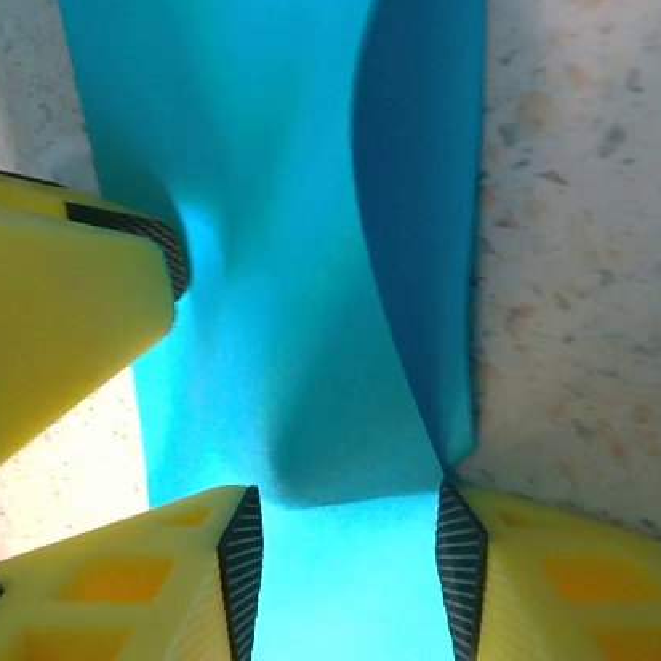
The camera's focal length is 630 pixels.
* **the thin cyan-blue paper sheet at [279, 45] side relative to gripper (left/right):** left
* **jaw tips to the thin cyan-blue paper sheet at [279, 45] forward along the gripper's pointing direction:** 2.7 centimetres
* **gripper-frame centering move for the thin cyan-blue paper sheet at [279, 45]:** left by 1.1 centimetres, up by 6.3 centimetres
